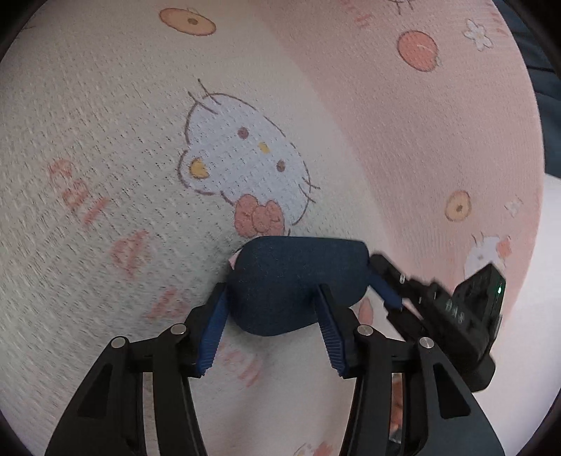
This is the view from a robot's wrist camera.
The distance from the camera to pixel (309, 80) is 241 mm.
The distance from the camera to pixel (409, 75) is 196 mm.
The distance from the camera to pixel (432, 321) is 125 mm.
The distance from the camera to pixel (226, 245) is 127 mm.
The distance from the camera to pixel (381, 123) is 253 mm.
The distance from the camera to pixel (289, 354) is 150 mm.
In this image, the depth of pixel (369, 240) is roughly 281 mm.
